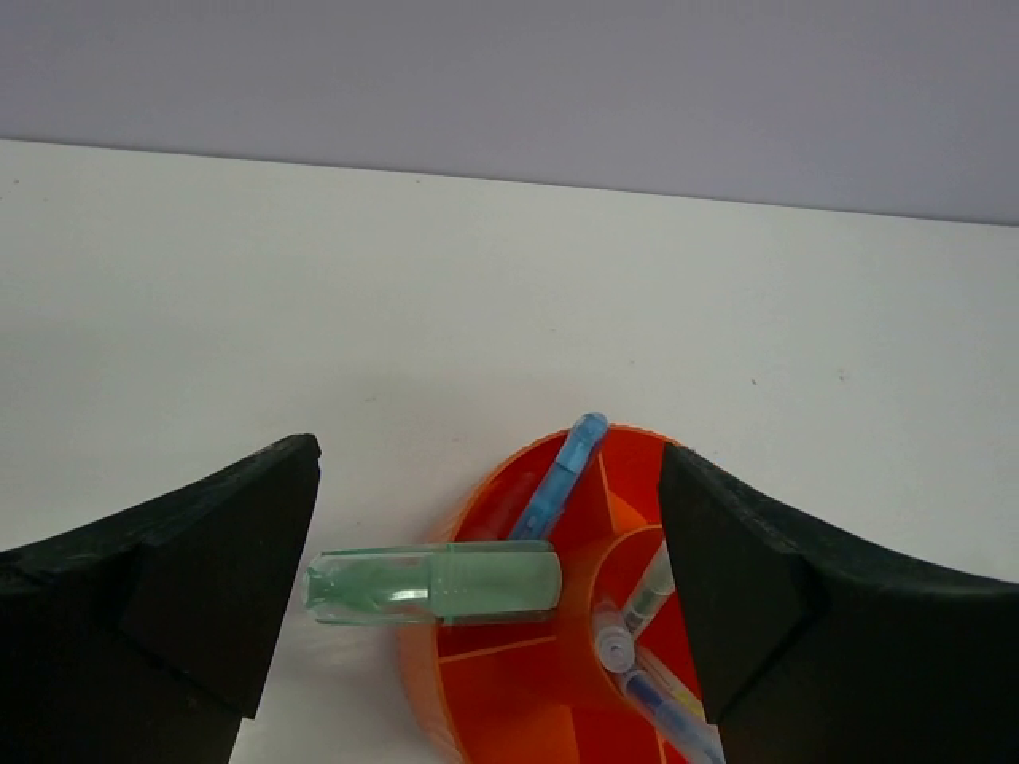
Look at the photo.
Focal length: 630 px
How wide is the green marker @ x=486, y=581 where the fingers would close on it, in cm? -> 2.3 centimeters.
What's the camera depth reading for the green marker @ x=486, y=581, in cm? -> 20.1 centimeters.
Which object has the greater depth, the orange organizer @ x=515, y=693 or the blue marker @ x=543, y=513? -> The orange organizer.
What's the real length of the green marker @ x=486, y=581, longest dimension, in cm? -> 8.4 centimeters.
